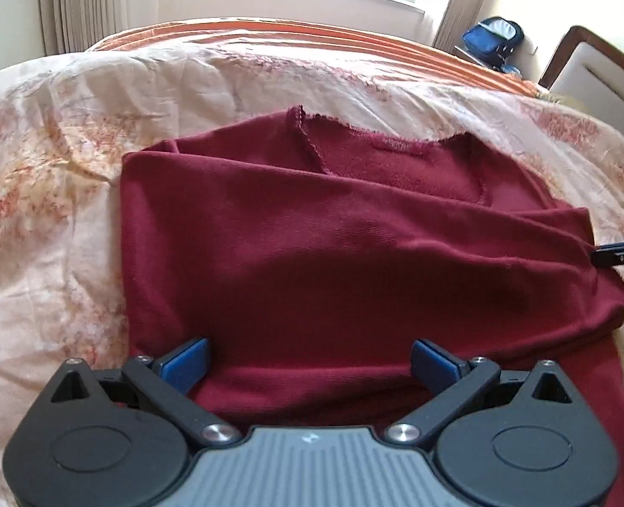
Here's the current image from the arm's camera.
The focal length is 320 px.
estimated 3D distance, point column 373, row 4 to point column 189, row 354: 267.0 cm.
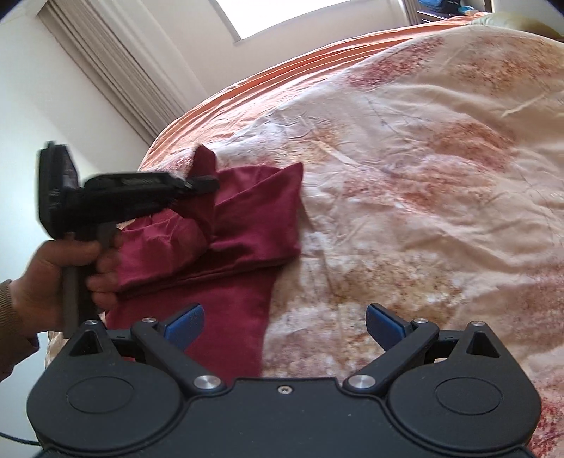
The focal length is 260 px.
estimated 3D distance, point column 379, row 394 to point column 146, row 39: 273.7 cm.
